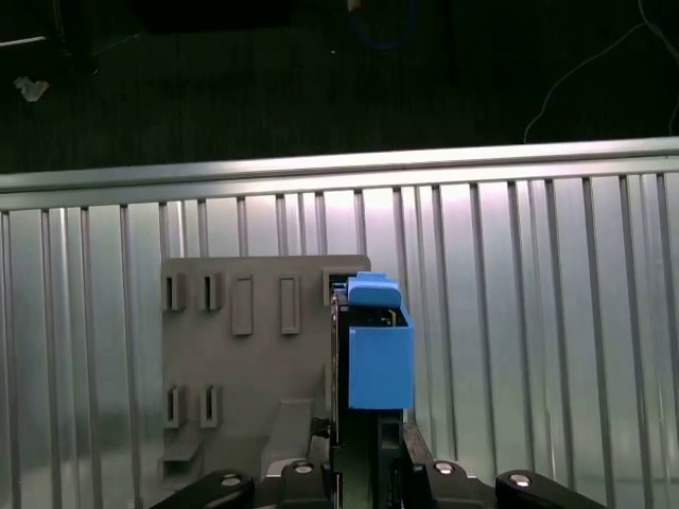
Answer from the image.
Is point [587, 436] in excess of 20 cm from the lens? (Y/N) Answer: Y
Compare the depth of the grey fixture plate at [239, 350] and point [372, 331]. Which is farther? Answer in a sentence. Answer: The grey fixture plate at [239, 350] is the more distant one.
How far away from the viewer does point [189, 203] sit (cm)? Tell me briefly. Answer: Looks like 42.2 cm.
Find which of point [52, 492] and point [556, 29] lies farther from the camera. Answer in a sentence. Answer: That would be point [556, 29].
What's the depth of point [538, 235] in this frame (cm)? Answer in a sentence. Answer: It's about 43.2 cm away.
